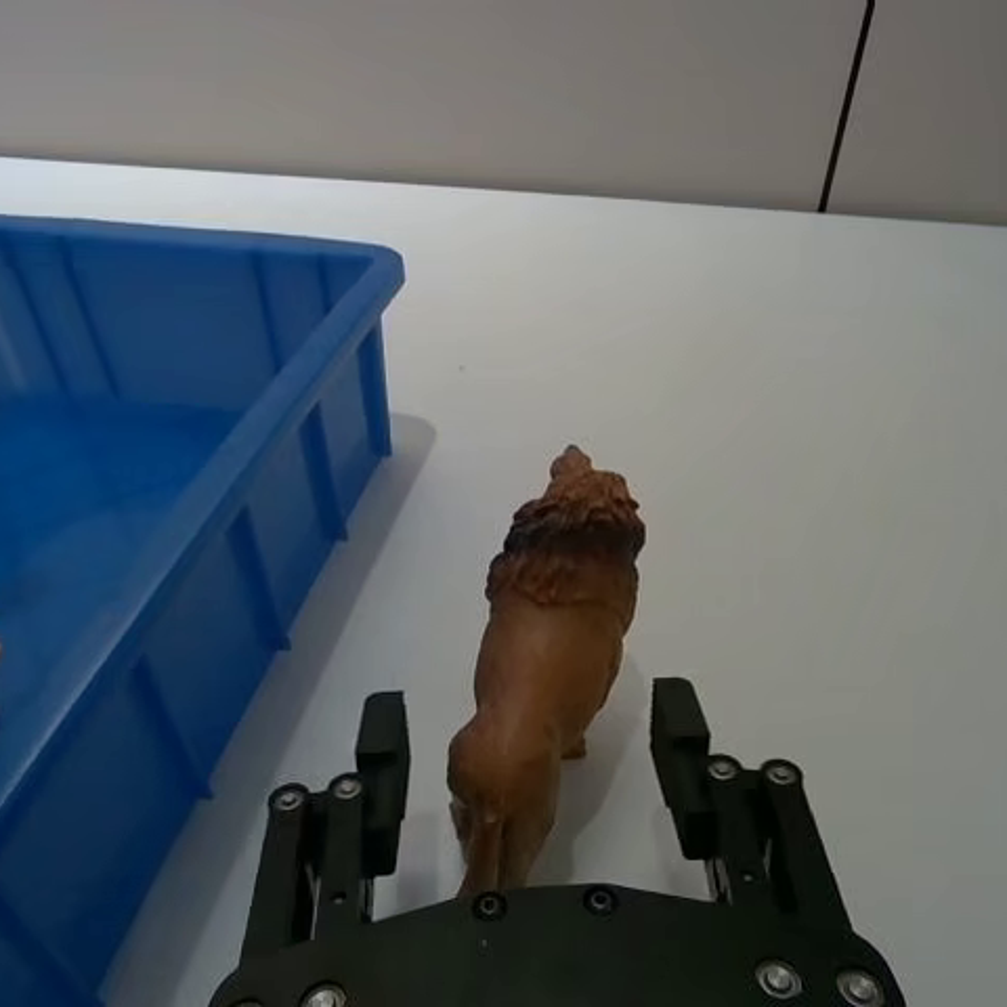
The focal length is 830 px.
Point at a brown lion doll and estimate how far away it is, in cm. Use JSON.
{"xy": [552, 596], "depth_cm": 17.8}
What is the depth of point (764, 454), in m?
0.31
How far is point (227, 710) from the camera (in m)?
0.21
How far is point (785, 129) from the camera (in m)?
0.48
